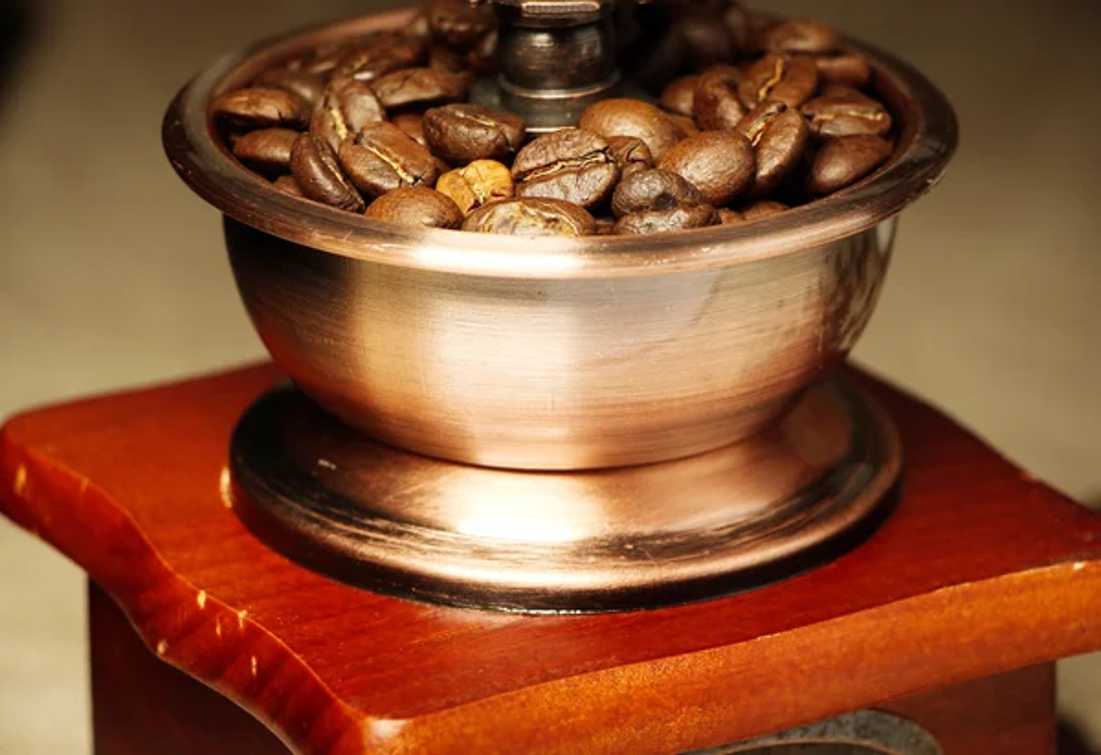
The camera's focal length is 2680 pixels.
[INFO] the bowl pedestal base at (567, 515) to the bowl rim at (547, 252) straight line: 0.033 meters
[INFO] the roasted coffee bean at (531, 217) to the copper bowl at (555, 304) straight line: 0.009 meters
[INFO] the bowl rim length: 0.068 meters
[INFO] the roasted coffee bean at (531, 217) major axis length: 0.012 meters
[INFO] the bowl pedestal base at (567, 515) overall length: 0.064 meters
